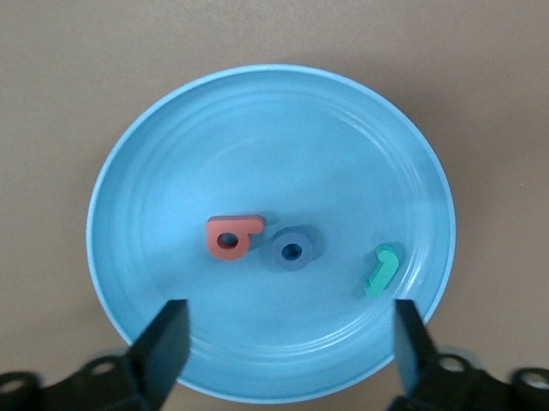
> What is the depth gap between the gripper fingertips and the blue plate at 296,145, along the approach direction only?
A) 7 centimeters B) 5 centimeters
A) 7 centimeters
